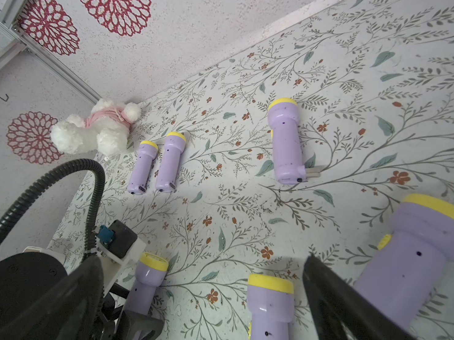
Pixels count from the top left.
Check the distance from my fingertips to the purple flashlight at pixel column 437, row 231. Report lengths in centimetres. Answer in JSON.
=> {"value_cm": 18}
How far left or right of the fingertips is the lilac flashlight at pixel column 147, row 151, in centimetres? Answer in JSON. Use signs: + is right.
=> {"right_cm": -14}
